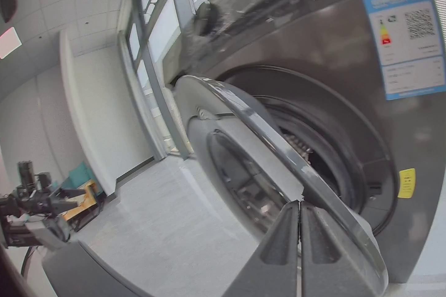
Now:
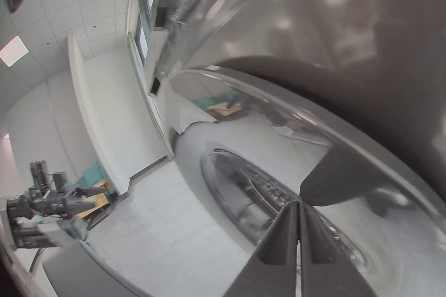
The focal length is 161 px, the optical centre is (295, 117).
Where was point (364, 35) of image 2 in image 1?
[340, 41]
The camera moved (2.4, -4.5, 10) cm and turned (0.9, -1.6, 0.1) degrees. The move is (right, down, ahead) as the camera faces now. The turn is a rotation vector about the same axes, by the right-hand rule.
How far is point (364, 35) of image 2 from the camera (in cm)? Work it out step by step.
In image 1: (340, 41)
Lens distortion: too large to triangulate
Depth ≈ 5.5 cm
